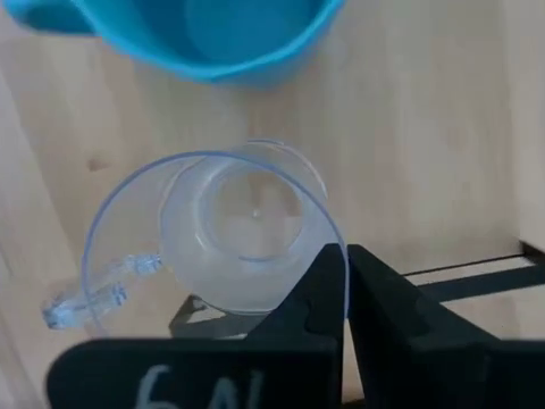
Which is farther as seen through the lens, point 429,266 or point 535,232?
point 535,232

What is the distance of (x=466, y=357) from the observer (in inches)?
1.45

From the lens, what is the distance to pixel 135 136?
0.347 m

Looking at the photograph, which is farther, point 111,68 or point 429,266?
point 111,68

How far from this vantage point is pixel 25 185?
36.0cm

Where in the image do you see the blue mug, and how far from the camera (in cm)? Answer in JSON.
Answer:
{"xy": [183, 34], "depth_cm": 18.6}

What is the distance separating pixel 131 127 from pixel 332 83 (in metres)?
0.224

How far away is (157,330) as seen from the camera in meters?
0.379

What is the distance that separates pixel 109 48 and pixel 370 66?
0.835 ft

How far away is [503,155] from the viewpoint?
0.627 feet

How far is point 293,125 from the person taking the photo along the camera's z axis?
0.193m

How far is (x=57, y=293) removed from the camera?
0.378 meters

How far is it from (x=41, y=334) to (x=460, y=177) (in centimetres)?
41.2

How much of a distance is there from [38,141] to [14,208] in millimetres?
69

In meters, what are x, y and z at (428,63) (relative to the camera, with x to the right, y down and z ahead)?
(0.081, -0.073, 0.185)

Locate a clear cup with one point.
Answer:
[229,232]

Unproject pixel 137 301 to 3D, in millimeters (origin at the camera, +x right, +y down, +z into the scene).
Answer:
(-132, 96, 374)

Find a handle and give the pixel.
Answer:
(85, 297)

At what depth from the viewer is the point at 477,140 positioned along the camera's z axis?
19.0 cm

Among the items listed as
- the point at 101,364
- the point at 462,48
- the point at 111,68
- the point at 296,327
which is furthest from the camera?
the point at 111,68
